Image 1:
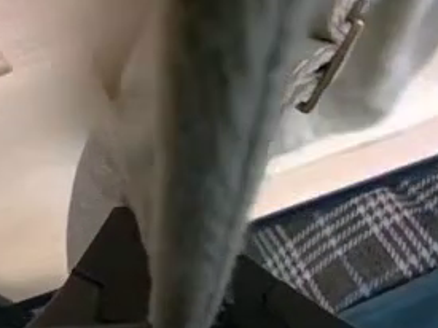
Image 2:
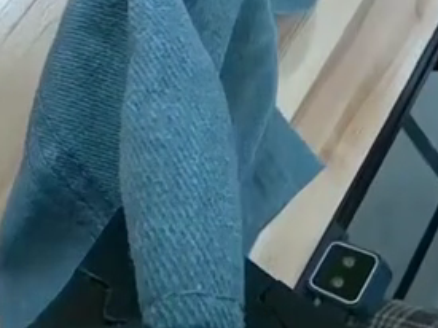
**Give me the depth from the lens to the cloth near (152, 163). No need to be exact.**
74 millimetres

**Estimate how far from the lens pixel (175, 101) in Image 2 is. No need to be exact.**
80 millimetres

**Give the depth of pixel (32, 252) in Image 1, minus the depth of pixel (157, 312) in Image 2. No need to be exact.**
186 millimetres

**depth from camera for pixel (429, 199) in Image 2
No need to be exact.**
2451 millimetres

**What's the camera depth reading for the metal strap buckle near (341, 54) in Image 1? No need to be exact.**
182 millimetres

